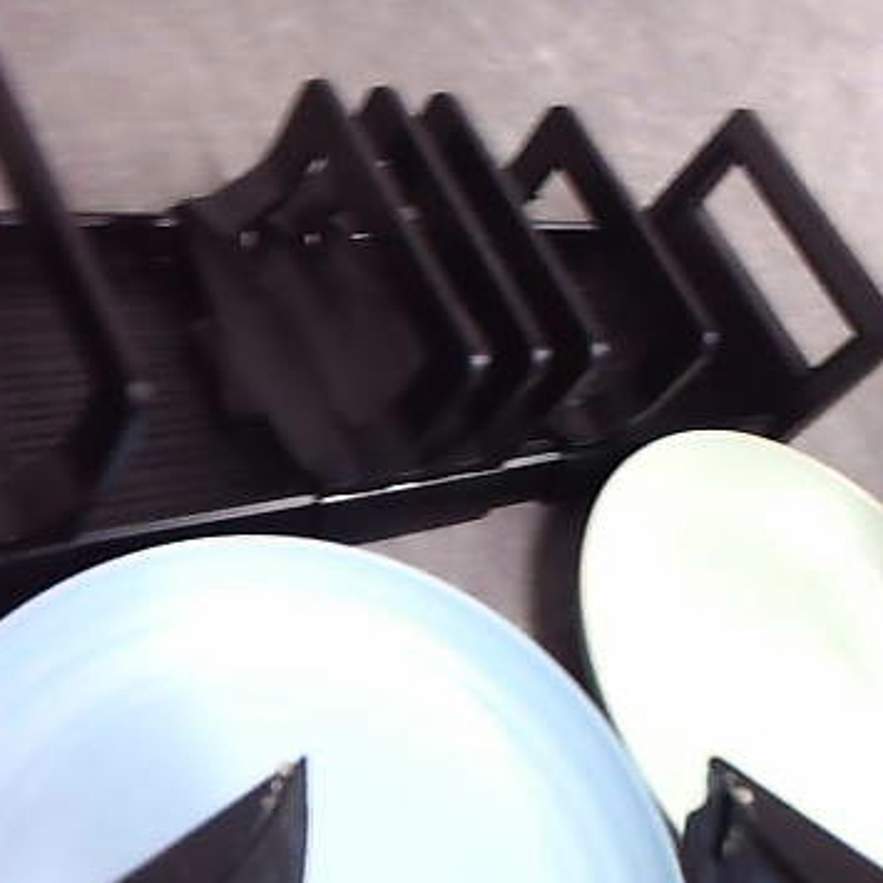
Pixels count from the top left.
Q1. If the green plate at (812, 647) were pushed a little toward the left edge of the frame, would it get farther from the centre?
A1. no

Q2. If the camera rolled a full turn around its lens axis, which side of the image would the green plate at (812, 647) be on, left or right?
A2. right

